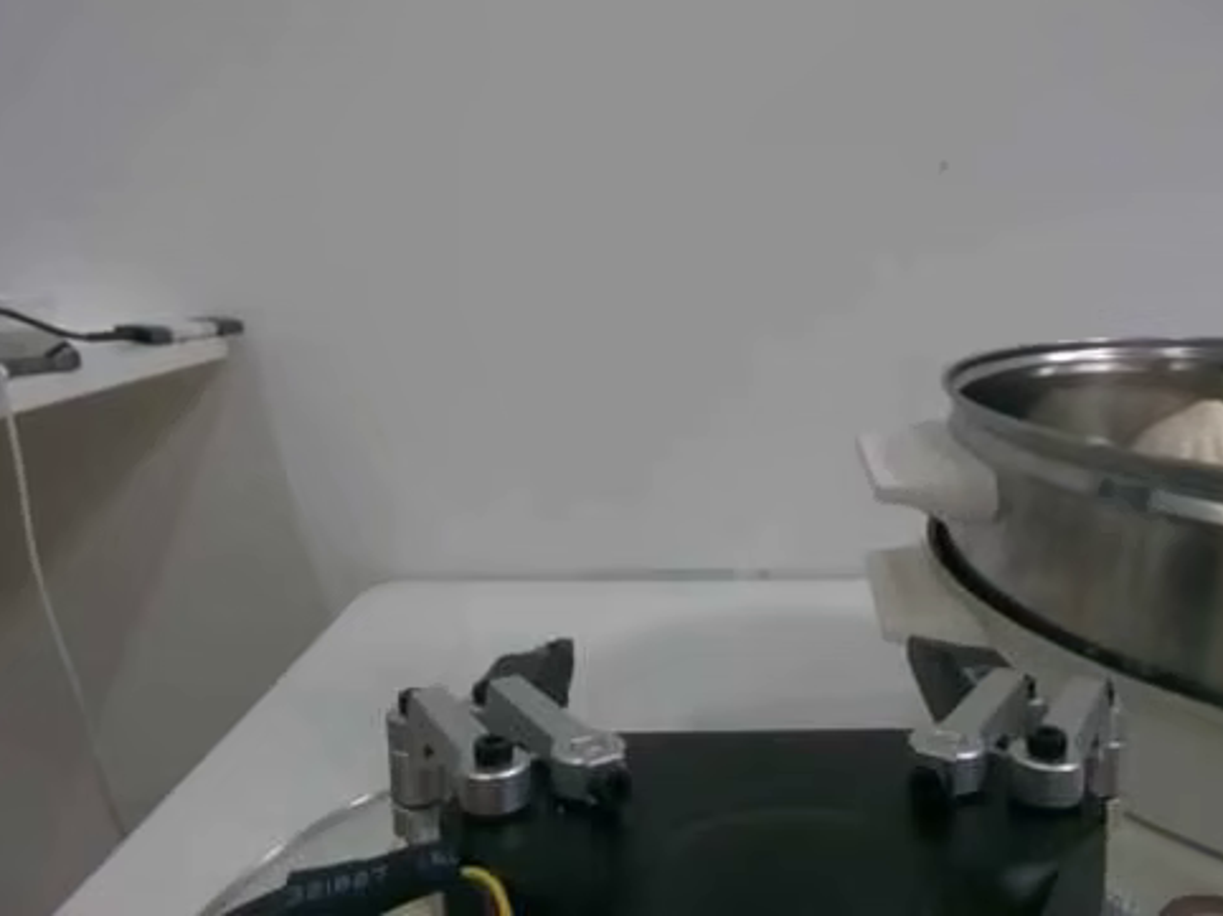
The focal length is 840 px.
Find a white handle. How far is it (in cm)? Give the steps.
Pixel: (927, 475)
Endpoints: (866, 470), (990, 470)
Apparent span = 990 - 866 = 124 px
Real span ≈ 4.8 cm
Depth = focal length * real span / apparent span = 840 * 4.8 / 124 = 32.5 cm
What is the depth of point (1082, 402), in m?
0.445
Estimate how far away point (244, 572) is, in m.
0.711
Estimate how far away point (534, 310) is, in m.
0.645
